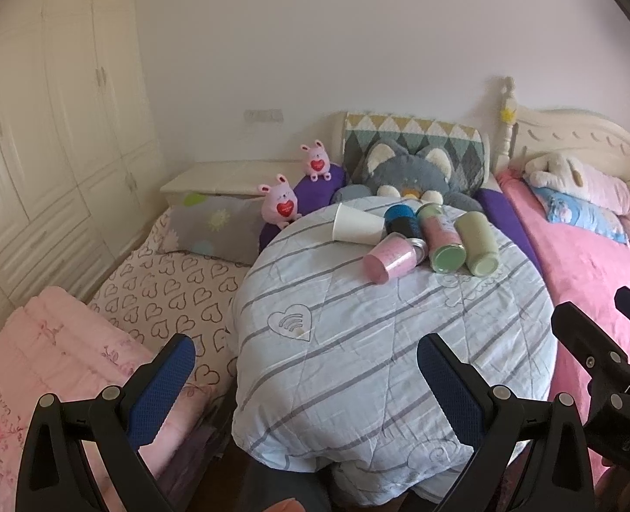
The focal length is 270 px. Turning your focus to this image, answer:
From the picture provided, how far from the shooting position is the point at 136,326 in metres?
0.88

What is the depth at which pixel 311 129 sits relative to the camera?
4.499 ft

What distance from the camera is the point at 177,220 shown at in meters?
1.25

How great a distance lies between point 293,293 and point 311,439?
220mm

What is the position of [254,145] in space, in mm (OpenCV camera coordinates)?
(-369, -688, 1541)

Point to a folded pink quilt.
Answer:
(49, 364)

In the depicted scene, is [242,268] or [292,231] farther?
[242,268]

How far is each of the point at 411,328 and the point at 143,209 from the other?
200.1cm

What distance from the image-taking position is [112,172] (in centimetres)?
135.6

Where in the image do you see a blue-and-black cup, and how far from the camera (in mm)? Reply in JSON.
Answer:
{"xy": [401, 219], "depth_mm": 456}

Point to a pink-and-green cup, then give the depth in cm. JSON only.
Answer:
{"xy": [443, 242], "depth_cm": 40.2}

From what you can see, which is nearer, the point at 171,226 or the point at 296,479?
the point at 296,479

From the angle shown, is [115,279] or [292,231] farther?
[115,279]

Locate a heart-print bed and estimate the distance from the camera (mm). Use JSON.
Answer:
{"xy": [171, 294], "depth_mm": 1016}

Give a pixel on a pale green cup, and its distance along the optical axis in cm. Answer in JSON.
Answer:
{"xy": [477, 242], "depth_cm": 40.0}

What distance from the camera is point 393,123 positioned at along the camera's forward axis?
1099mm

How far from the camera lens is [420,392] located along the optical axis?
0.28 metres

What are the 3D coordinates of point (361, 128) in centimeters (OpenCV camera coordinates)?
(21.7, -58.7, 112.5)

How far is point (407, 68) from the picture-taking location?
3.267 ft

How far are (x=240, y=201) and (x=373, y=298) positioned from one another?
0.99 meters

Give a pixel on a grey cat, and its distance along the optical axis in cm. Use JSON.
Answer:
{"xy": [405, 176], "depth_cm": 100.4}

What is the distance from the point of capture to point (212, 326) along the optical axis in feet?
2.91

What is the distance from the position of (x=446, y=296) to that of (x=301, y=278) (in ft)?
0.79
